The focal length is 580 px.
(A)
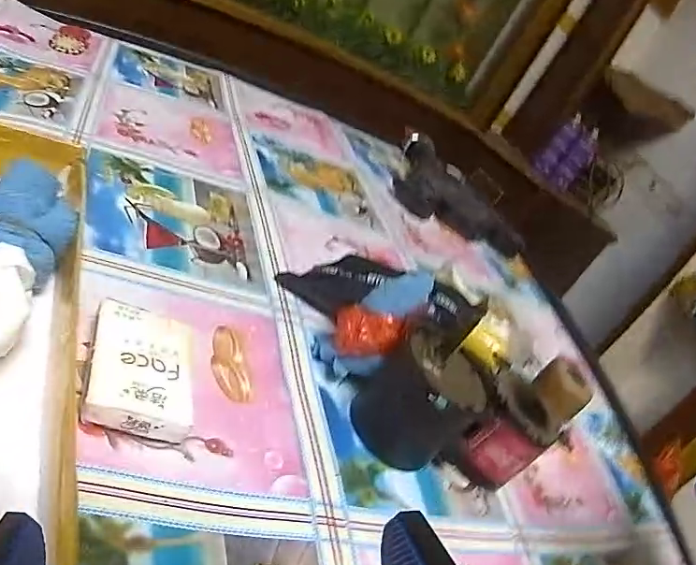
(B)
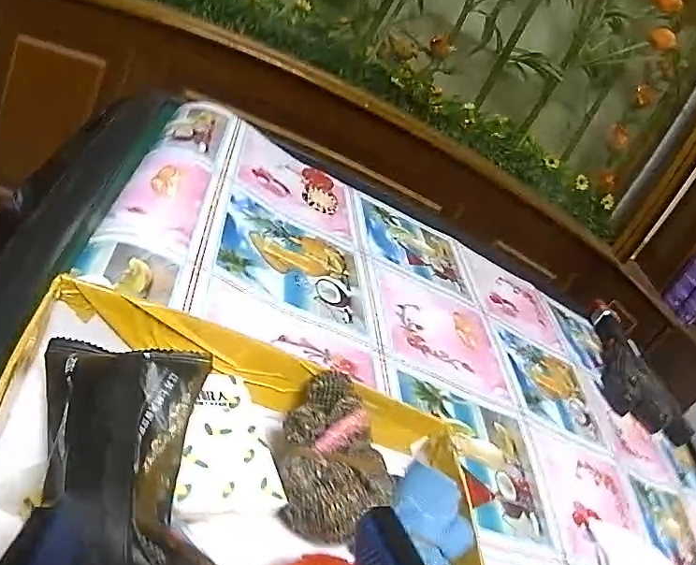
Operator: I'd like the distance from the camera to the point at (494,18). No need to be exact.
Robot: 1266 mm
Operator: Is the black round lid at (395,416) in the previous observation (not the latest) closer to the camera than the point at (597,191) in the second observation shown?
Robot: yes
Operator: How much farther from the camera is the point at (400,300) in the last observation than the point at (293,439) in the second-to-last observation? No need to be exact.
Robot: 227 mm
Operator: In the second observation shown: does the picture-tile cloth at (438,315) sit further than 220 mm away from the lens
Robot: yes
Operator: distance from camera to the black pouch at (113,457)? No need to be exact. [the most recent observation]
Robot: 173 mm
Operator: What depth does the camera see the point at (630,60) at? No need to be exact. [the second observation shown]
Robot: 1335 mm
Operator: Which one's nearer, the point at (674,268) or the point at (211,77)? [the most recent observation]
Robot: the point at (211,77)
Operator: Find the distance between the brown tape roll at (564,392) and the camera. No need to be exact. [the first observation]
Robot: 303 mm
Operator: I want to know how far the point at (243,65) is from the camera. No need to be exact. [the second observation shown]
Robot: 1174 mm
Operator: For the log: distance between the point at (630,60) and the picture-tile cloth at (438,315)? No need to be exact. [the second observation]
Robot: 1242 mm
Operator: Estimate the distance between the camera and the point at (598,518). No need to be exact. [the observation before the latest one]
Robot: 393 mm
